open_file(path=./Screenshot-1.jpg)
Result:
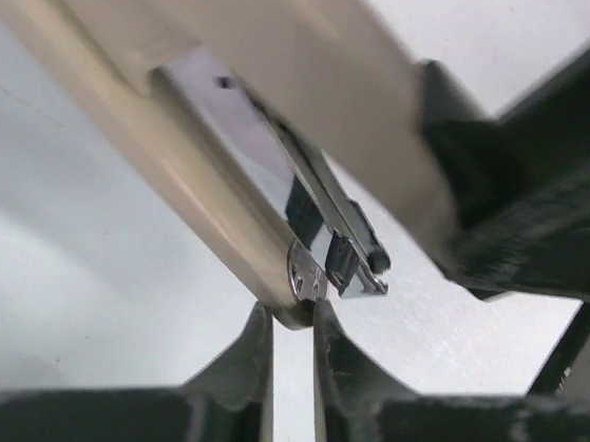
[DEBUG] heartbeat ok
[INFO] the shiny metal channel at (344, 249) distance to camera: 12.8 cm.
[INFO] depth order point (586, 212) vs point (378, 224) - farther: Point (378, 224).
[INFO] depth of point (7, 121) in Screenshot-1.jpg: 18.9 cm.
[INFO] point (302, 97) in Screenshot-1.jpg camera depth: 7.9 cm.
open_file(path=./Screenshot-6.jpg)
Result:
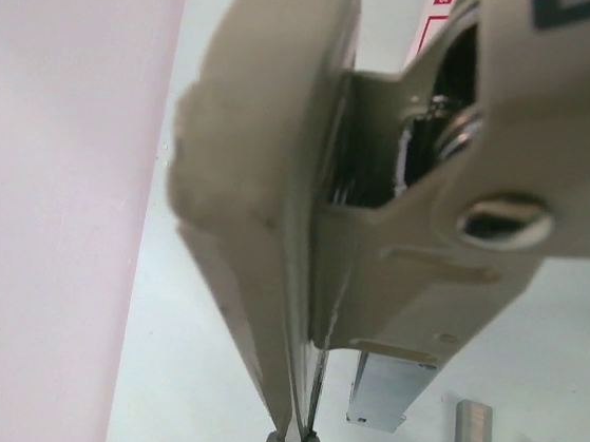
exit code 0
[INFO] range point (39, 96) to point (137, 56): 10.8 cm.
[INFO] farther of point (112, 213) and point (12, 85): Point (112, 213).
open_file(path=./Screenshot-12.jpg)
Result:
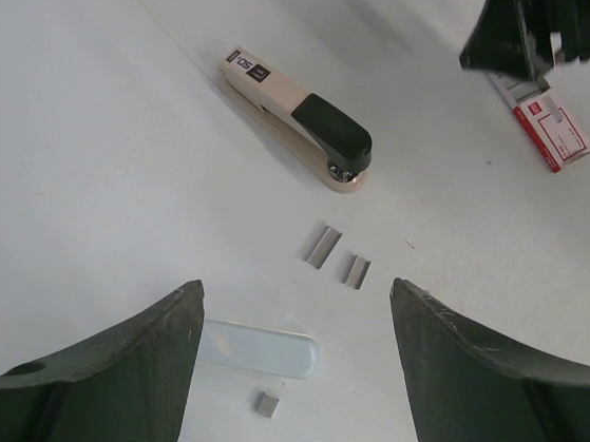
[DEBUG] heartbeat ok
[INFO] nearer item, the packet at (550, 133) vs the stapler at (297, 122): The stapler.
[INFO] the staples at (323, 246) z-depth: 33.7 cm.
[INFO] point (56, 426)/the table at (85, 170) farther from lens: The table at (85, 170).
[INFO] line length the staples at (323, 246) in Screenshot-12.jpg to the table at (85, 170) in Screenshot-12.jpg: 20.6 cm.
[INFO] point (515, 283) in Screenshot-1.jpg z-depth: 9.7 cm.
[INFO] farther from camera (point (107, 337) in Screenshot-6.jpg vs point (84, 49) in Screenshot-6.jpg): Point (107, 337) in Screenshot-6.jpg.
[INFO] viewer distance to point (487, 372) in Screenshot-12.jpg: 7.3 cm.
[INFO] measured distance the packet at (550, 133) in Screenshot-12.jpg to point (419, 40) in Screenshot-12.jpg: 14.6 cm.
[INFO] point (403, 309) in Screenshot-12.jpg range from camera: 13.1 cm.
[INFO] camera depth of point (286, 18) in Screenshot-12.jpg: 38.4 cm.
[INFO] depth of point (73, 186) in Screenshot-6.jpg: 49.0 cm.
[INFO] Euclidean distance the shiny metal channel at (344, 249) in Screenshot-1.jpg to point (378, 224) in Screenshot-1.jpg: 13.5 cm.
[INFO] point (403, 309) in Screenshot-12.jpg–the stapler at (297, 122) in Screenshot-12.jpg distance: 20.7 cm.
